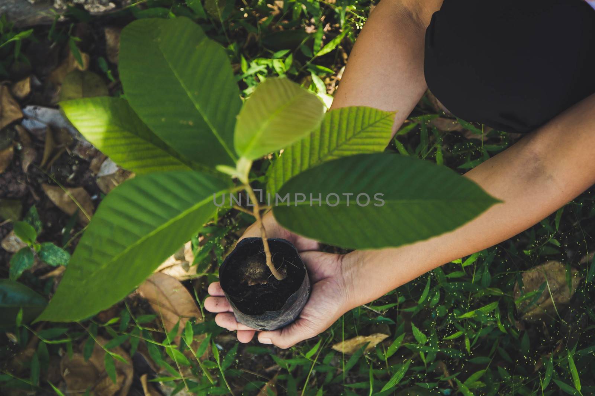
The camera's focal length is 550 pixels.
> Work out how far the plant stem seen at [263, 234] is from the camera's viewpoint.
0.536 m.
